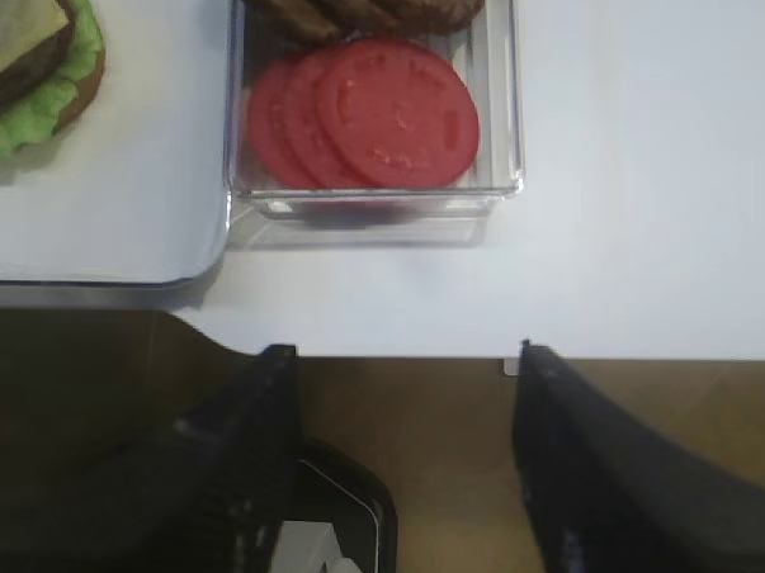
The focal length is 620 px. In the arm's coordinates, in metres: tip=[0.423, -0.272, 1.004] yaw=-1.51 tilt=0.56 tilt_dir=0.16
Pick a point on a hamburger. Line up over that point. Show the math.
Hamburger: at (45, 67)
Spot straight below the gripper: (426, 380)
Offset right in the picture ≈ -0.180 m
Offset up in the picture ≈ 0.146 m
Picture right, in the arm's axes = (cos(yaw), sin(yaw)) = (cos(-1.51), sin(-1.51)) = (0.061, -0.998)
Picture up, in the arm's axes = (-sin(yaw), cos(yaw)) = (0.998, 0.061)
Move = offset right × picture right + offset up × picture up = -0.180 × (0.061, -0.998) + 0.146 × (0.998, 0.061) = (0.135, 0.189) m
New position = tip + move = (0.423, -0.272) + (0.135, 0.189) = (0.558, -0.083) m
Length of the move = √(0.135² + 0.189²) = 0.232 m
Lined up before the move (within 0.02 m)? 0.232 ≥ 0.02, so no
